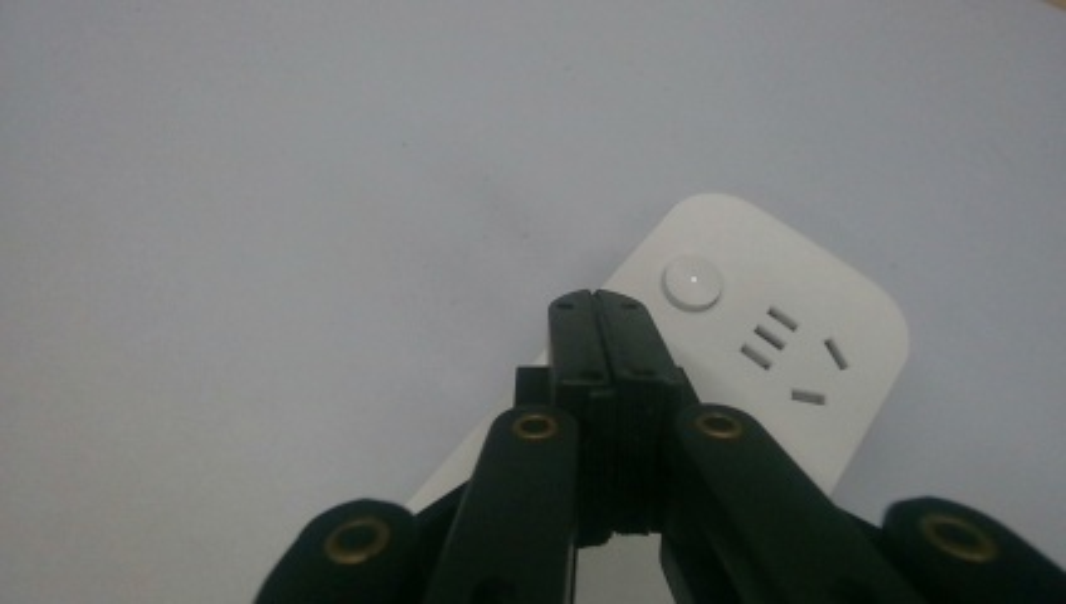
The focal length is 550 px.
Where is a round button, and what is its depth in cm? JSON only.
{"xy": [692, 280], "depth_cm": 13.1}
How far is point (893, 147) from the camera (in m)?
0.194
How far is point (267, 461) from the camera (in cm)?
14.2
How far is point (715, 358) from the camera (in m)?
0.124
